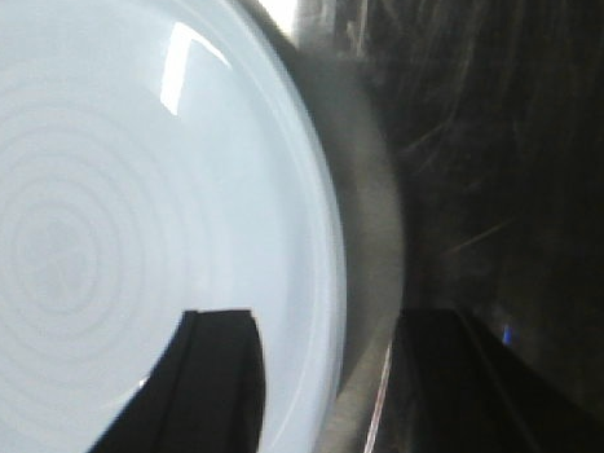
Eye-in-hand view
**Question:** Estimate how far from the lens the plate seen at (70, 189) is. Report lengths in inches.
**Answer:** About 7.0 inches.

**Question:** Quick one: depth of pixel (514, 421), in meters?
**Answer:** About 0.077 meters.

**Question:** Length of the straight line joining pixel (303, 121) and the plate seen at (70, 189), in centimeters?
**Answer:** About 7.4 centimeters.

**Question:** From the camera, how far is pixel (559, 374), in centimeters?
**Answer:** About 13.9 centimeters.

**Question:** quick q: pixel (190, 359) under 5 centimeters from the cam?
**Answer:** No.

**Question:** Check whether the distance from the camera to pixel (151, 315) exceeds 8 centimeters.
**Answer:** Yes.

